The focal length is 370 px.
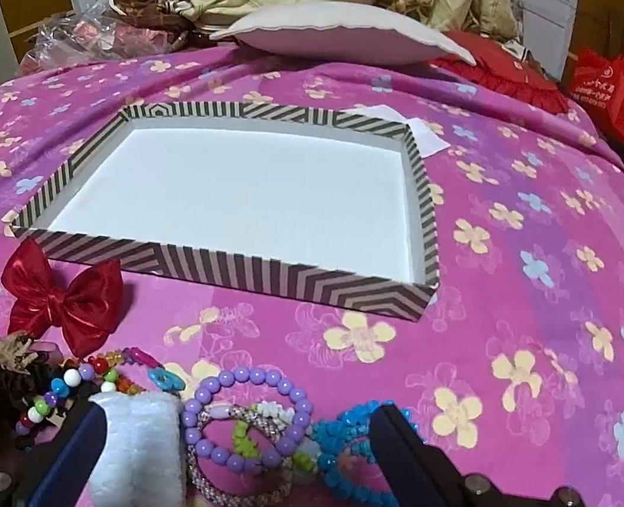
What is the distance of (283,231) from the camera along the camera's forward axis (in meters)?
0.288

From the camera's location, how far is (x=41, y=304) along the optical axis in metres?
0.202

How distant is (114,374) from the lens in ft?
0.580

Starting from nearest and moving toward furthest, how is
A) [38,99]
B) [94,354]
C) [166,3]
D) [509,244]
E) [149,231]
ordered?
1. [94,354]
2. [149,231]
3. [509,244]
4. [38,99]
5. [166,3]

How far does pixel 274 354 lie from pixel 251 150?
23.4cm

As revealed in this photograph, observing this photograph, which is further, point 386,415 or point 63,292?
point 63,292

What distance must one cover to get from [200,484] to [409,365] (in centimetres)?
14.3

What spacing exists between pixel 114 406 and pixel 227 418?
2.50 inches

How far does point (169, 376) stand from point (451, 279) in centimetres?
21.7

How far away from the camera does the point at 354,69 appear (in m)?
0.535

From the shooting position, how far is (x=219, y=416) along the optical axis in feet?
0.573

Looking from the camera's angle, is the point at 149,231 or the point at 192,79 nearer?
the point at 149,231

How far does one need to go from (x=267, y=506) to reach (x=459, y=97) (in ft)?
1.997

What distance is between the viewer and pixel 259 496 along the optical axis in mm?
149

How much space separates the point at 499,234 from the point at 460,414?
193mm

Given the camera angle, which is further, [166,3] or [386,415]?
[166,3]

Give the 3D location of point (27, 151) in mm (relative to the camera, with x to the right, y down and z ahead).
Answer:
(-359, -153, 356)

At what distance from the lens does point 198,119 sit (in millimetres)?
392

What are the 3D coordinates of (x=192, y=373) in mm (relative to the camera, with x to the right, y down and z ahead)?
(-70, 71, 198)

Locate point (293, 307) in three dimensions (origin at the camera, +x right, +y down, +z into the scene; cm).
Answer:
(-1.2, 3.6, 23.9)

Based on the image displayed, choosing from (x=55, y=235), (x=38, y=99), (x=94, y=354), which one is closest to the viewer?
(x=94, y=354)

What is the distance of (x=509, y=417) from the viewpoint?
197 millimetres

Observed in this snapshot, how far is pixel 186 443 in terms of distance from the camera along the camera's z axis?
0.523 ft
